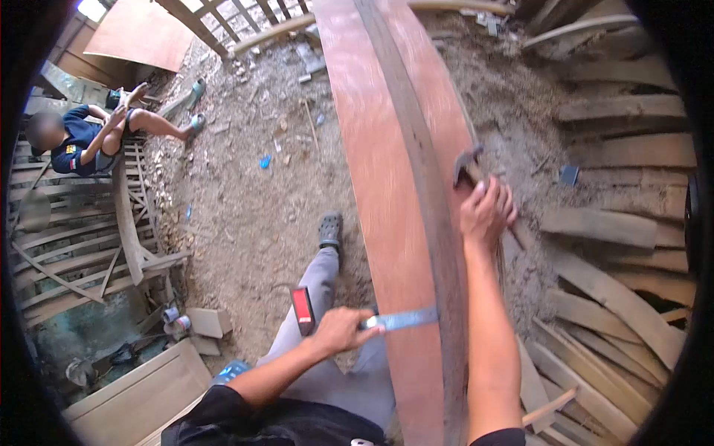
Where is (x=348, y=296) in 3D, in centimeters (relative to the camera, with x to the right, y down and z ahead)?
(-3.3, 37.6, 118.4)

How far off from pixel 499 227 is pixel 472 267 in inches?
4.03

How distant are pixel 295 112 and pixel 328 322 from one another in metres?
1.151

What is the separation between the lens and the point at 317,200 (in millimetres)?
1190

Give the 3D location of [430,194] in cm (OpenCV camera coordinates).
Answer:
(14.4, -6.0, 41.8)

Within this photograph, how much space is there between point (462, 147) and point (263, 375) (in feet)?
1.912

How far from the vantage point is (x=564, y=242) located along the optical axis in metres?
0.962

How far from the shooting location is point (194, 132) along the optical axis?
130.4 centimetres

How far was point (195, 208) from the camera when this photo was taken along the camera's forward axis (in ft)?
4.511

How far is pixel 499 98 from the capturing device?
1.022 metres

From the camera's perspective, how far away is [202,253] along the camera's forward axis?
4.488ft

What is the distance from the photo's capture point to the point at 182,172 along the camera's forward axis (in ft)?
4.561

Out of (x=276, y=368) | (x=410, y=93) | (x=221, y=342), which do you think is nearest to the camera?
(x=276, y=368)

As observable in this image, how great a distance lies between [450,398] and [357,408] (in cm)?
23.1

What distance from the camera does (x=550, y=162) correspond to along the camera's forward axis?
100.2 centimetres

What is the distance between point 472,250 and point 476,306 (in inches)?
4.05

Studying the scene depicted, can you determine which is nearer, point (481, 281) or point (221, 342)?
point (481, 281)

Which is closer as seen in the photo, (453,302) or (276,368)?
(276,368)

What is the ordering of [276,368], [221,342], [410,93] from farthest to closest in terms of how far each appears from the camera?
[221,342], [410,93], [276,368]

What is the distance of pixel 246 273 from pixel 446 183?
1305 millimetres

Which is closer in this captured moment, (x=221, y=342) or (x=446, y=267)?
(x=446, y=267)

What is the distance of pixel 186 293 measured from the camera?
145.3cm

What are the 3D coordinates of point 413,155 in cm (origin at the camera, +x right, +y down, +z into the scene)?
(11.4, -13.6, 41.9)
